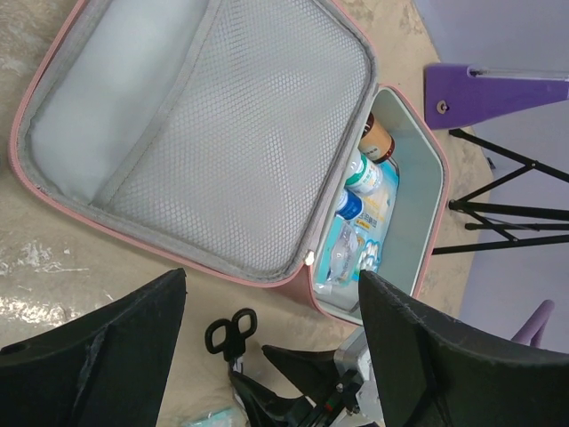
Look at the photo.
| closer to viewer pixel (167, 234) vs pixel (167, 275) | pixel (167, 275) |
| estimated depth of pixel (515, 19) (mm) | 536 |
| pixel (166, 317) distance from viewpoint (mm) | 121 |
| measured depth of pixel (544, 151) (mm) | 784 |
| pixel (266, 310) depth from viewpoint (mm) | 390 |
